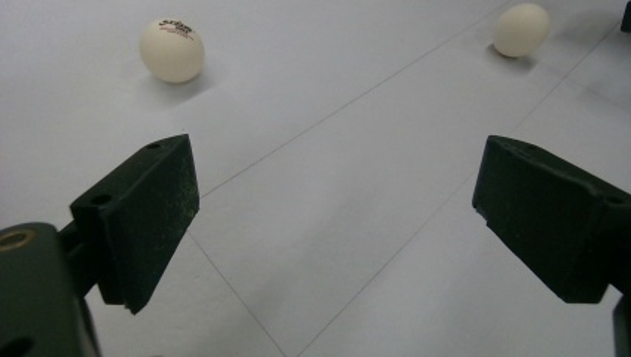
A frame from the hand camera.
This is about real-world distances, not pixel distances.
The distance separating the point at (45, 57) and the point at (493, 214) is roughly 29.3 cm.
Of the point at (518, 17) and the point at (267, 159), the one farther from the camera is the point at (518, 17).
Of the point at (493, 214) and the point at (104, 330), the more remote from the camera is the point at (104, 330).
